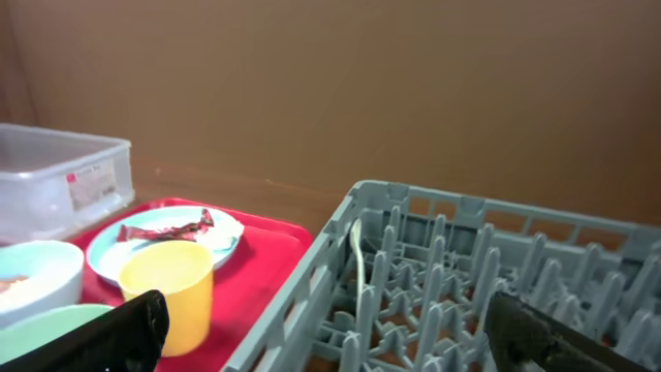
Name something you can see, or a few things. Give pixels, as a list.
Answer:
- cup (168, 288)

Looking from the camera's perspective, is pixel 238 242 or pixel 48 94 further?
pixel 48 94

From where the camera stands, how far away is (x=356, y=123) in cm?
60.6

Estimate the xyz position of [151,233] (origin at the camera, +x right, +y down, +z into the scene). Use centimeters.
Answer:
(-23.9, 6.5, 45.3)

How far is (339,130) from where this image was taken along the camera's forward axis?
2.036ft

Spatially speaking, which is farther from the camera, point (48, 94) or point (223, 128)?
point (48, 94)

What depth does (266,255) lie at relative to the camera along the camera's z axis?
0.450 metres

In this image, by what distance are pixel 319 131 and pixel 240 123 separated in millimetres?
169

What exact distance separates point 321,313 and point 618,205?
0.517 m

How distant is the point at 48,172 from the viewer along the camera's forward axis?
1.394 ft

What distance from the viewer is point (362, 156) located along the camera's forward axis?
0.626 meters

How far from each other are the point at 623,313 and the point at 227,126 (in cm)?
67.2

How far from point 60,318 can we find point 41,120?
79.9 cm

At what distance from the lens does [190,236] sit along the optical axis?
0.463m

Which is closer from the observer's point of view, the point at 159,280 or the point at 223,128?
the point at 159,280

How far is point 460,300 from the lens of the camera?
0.372m

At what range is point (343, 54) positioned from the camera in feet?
1.870

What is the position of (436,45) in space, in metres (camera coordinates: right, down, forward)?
(0.171, -0.218, 0.523)
